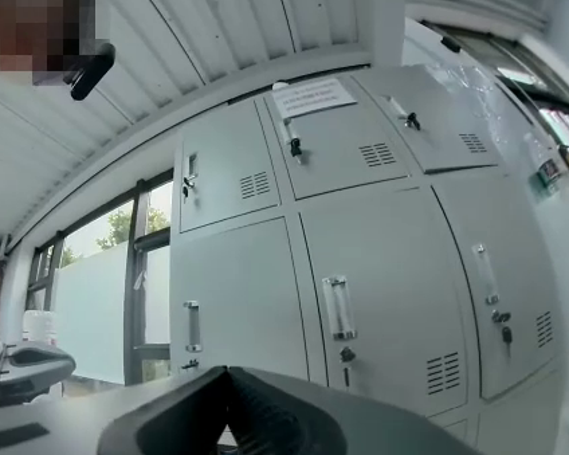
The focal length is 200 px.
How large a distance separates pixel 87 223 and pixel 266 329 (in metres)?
2.61

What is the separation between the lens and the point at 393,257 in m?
0.35

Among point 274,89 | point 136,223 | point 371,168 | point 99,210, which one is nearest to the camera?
point 371,168

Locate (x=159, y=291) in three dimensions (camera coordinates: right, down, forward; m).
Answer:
(-0.844, 0.426, 1.152)

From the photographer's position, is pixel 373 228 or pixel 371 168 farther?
pixel 371 168

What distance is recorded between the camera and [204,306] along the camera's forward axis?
36.0 centimetres

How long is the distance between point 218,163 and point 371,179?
36.7 cm

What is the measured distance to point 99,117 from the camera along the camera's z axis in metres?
1.19

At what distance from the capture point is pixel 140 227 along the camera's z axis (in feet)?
4.50

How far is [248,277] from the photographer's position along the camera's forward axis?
0.37 m

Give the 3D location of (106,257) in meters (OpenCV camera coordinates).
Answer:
(-1.597, 0.215, 1.382)

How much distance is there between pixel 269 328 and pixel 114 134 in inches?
82.05

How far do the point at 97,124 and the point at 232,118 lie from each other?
1.63 m

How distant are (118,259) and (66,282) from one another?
104.5 centimetres

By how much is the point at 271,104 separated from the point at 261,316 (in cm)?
58.1

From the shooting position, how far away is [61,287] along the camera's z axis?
1.37m

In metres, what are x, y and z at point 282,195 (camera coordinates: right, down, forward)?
(-0.003, -0.068, 0.438)

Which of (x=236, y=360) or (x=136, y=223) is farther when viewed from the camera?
(x=136, y=223)

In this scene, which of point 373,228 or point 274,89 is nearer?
point 373,228

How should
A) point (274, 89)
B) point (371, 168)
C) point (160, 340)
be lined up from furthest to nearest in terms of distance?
point (160, 340) → point (274, 89) → point (371, 168)

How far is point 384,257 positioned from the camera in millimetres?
352

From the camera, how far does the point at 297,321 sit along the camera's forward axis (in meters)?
0.33

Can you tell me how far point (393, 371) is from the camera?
27.1 cm
